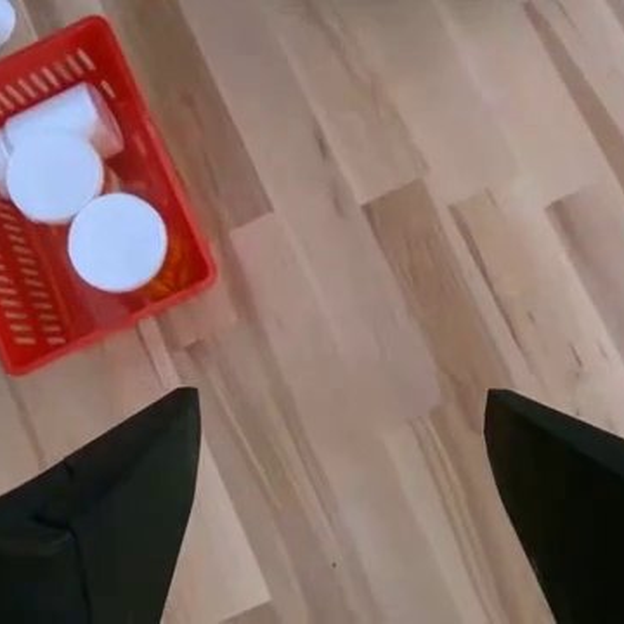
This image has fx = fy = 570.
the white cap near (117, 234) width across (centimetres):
4
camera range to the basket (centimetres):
31
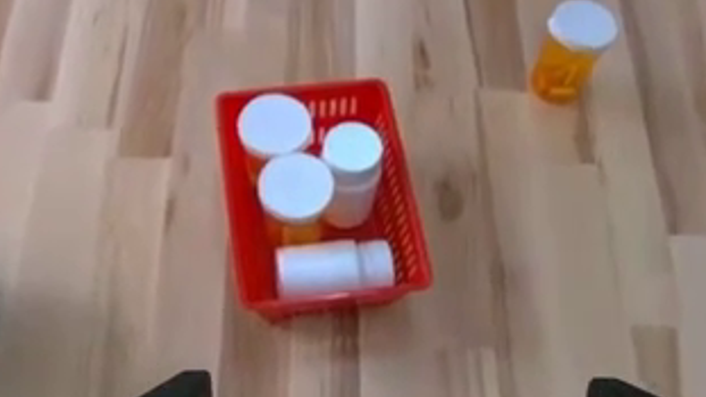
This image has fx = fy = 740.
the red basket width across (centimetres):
11
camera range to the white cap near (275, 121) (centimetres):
45
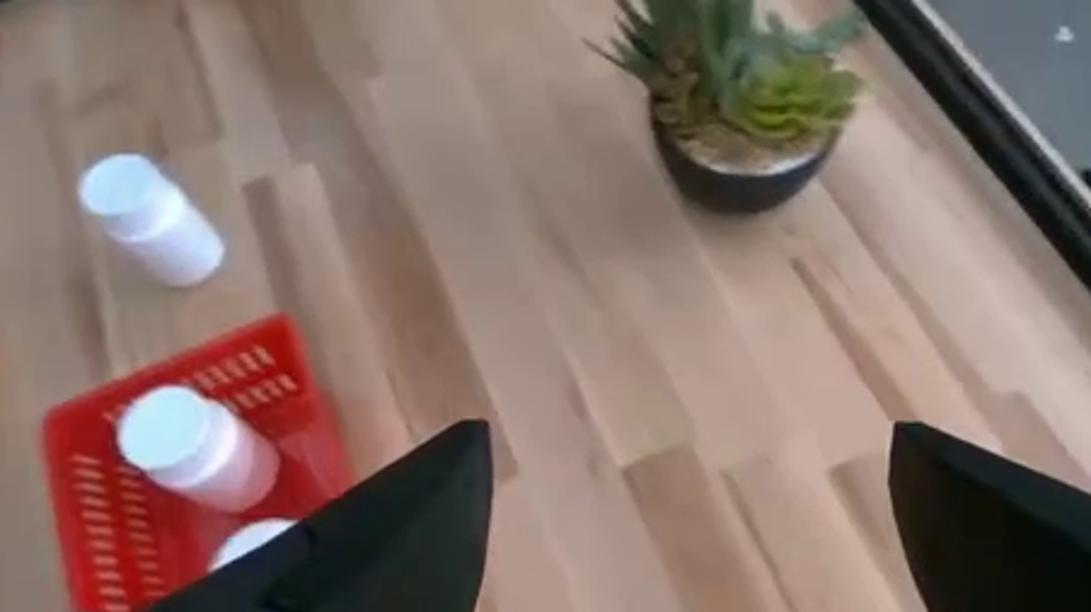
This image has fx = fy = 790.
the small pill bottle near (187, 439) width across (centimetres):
4
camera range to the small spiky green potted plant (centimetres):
39
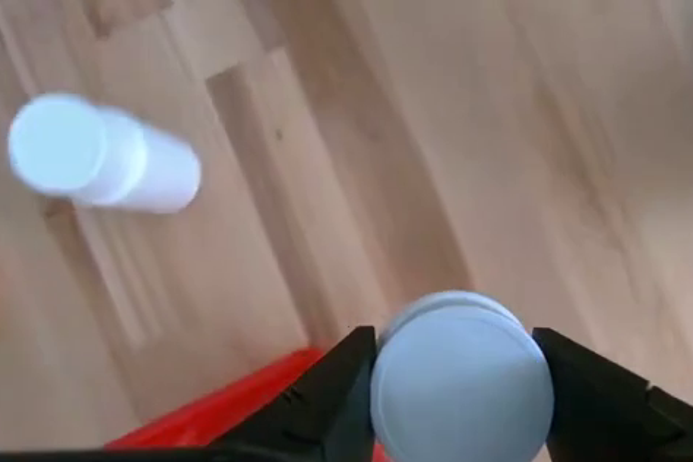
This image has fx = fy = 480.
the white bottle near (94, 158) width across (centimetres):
4
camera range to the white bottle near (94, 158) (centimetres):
17
